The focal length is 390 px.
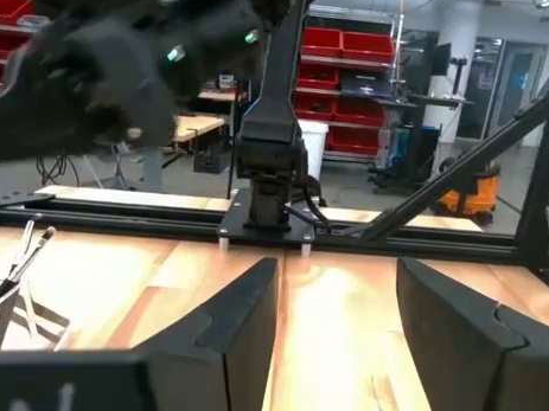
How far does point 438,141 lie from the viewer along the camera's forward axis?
11.312 feet

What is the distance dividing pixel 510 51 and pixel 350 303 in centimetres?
461.9

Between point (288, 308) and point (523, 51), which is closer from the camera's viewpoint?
point (288, 308)

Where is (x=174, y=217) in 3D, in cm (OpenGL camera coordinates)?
(-14.1, -1.7, -56.1)

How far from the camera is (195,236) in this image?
0.515 meters

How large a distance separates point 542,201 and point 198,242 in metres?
0.453

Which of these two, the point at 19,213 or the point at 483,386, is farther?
the point at 19,213

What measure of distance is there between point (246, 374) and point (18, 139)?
0.645 ft

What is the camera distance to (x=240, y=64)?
27.9cm

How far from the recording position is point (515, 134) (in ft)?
1.471

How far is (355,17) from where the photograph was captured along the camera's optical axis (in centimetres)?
408.7

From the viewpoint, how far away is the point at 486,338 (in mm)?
60

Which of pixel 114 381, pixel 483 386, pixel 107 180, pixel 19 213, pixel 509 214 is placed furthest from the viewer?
pixel 509 214

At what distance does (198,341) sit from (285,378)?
0.255m

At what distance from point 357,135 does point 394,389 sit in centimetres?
382.2

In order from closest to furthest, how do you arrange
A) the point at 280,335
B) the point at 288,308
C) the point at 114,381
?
the point at 114,381 < the point at 280,335 < the point at 288,308

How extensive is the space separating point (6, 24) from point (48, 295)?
4.623 meters

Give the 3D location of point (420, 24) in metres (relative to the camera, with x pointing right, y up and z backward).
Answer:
(1.572, 1.953, -4.017)

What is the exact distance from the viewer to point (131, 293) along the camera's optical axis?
39.2cm

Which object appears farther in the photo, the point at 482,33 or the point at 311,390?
the point at 482,33

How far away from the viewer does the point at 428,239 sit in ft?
1.731

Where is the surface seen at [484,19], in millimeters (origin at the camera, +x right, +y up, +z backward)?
(2241, 1989, -3922)

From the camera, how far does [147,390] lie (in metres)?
0.037
